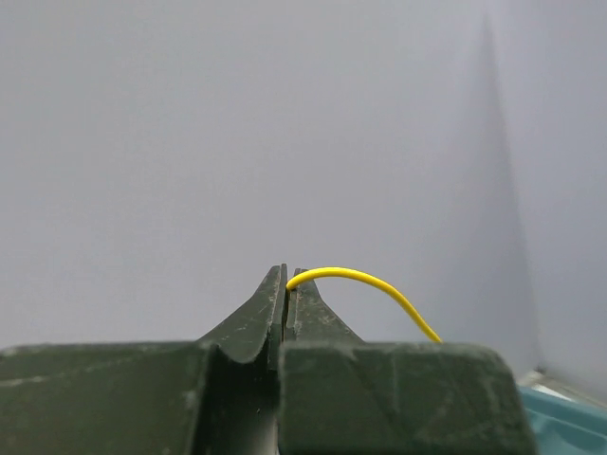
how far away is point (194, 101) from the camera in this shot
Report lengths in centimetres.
approx. 56.6 cm
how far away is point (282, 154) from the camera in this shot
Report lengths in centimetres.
approx. 64.5 cm
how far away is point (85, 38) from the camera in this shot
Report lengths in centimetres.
approx. 49.1 cm
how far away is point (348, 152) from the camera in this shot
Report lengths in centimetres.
approx. 69.3 cm
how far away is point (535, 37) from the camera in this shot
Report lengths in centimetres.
approx. 75.1 cm
